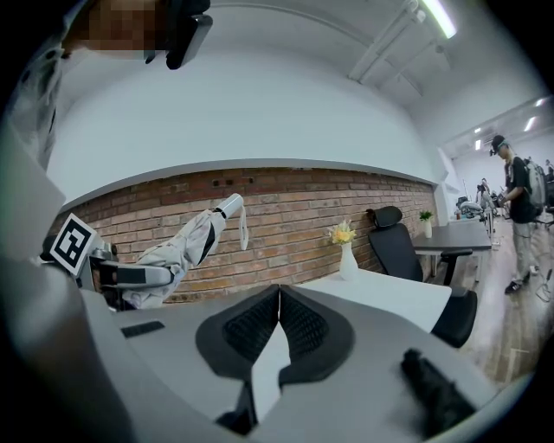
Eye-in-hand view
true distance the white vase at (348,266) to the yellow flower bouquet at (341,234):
19.5cm.
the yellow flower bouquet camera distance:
60.6cm.
